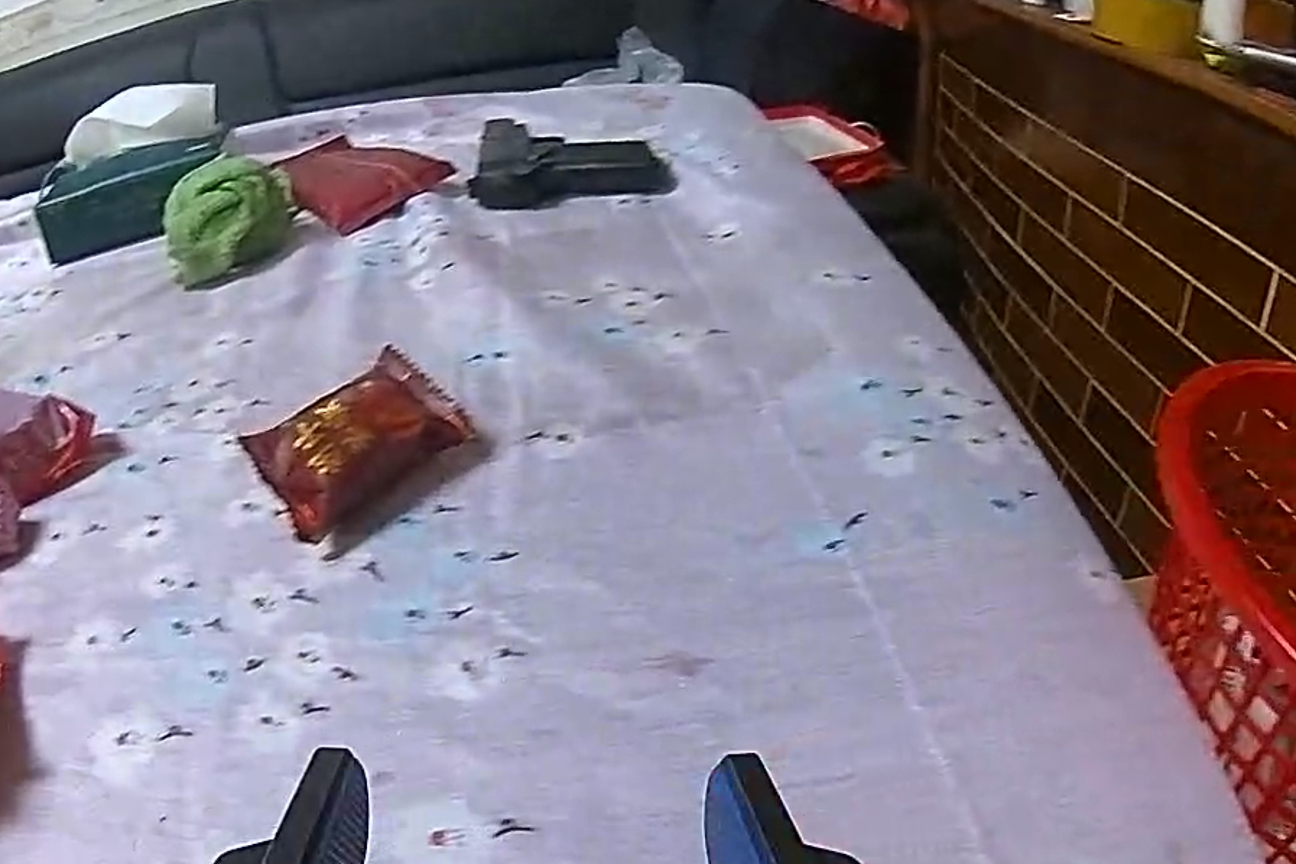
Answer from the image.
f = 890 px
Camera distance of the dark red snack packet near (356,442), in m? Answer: roughly 0.270 metres
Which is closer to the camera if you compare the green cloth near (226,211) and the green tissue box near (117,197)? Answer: the green cloth
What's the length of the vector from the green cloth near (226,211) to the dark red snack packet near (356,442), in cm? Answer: roughly 25.7 centimetres
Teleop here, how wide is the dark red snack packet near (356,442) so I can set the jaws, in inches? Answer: roughly 1.5 inches
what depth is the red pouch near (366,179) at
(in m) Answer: roughly 0.516 metres
